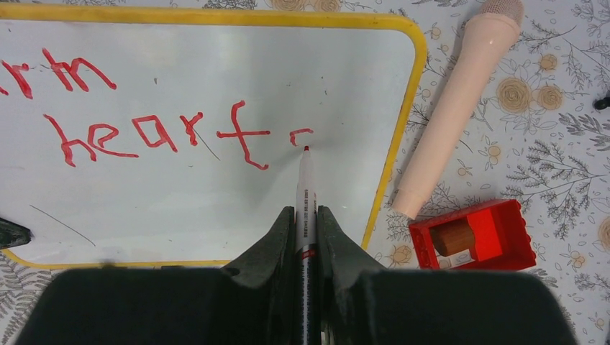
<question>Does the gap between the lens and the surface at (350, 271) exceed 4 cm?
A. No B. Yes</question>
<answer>B</answer>
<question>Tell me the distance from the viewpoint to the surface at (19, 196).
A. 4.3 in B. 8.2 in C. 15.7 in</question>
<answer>B</answer>
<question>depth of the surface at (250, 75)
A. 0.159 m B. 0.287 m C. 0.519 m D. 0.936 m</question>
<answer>A</answer>
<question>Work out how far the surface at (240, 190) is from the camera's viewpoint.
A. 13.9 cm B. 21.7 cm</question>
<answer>B</answer>
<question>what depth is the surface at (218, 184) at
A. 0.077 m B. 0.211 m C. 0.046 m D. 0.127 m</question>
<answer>B</answer>
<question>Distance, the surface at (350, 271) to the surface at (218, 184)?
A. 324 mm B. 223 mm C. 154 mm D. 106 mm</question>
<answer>C</answer>
